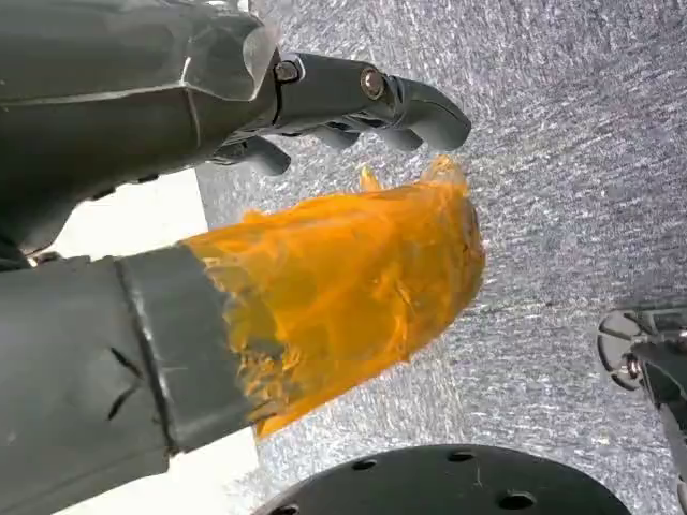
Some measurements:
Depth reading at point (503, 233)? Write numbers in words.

Sixty centimetres.

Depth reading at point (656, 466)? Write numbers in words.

Fifty centimetres.

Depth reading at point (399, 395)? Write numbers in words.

Eighty centimetres.

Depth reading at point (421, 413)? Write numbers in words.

Seventy-six centimetres.

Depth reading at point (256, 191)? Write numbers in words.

One hundred one centimetres.

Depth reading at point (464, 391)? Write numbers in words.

Sixty-nine centimetres.

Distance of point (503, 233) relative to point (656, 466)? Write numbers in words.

Thirty-one centimetres.

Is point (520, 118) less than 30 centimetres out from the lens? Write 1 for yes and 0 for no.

0

